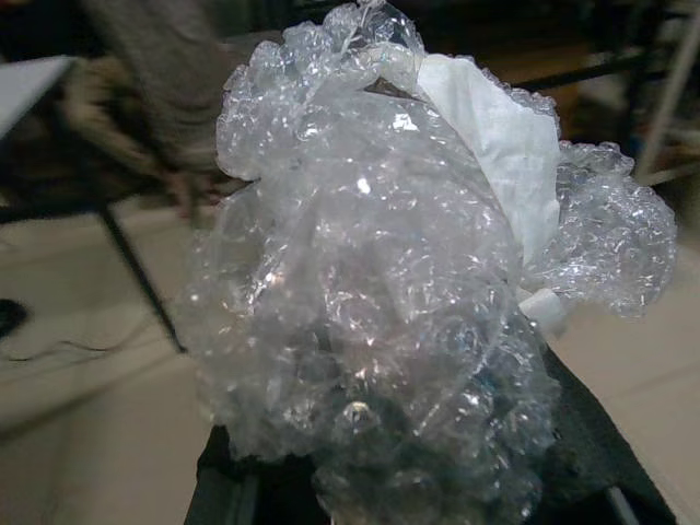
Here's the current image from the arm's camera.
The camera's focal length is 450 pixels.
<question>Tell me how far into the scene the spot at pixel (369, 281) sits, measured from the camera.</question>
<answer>It's about 6.6 cm away.</answer>
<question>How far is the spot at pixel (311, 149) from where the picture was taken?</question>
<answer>About 8.0 cm from the camera.</answer>
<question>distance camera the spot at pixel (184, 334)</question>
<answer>Approximately 7.5 cm.</answer>
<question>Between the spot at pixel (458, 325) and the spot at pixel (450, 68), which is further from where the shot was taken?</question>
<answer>My answer is the spot at pixel (450, 68).</answer>
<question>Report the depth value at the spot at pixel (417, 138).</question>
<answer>Estimated at 8.1 cm.</answer>
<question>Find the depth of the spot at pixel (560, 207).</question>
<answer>I'd say 10.0 cm.</answer>
